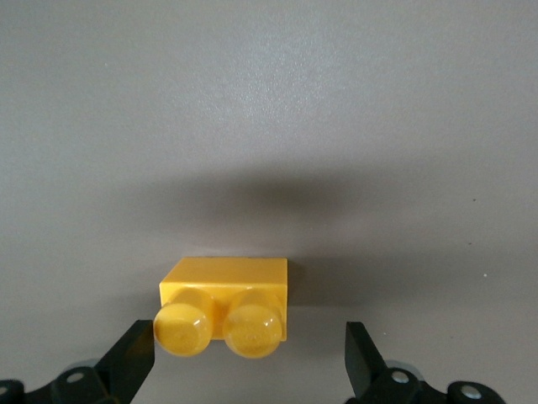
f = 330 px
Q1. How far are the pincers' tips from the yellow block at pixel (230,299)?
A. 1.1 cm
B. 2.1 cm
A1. B

